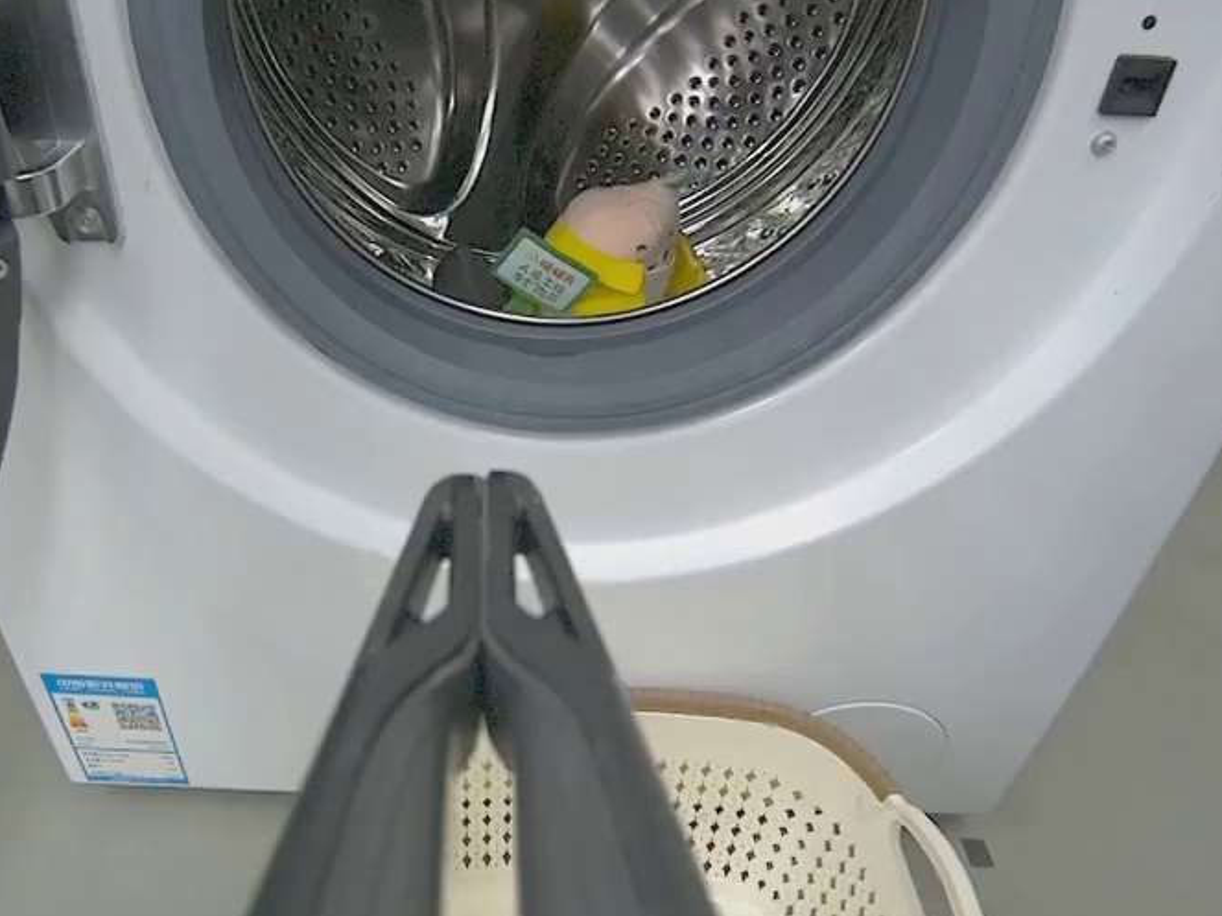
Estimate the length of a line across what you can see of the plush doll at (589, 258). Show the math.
Actual size ~ 10.3 cm
Endpoints: (512, 287), (678, 226)
Apparent size = sqrt((678 - 512)**2 + (287 - 226)**2) = 177 px
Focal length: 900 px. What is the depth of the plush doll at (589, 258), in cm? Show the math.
Distance = focal length * actual size / apparent size = 900 * 10.3 / 177 = 52.4 cm
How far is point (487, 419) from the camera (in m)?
0.429
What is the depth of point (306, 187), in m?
0.419
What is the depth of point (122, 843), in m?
0.586
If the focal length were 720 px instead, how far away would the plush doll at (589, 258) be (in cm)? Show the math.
Distance = focal length * actual size / apparent size = 720 * 10.3 / 177 = 41.9 cm
